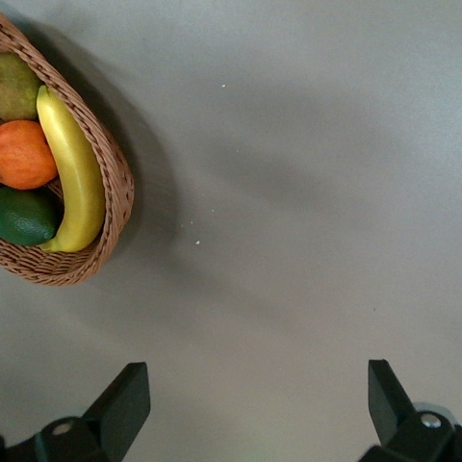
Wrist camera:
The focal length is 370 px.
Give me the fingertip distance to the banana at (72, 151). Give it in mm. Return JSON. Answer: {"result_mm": 343}
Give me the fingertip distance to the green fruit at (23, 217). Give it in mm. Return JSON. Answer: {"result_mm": 383}
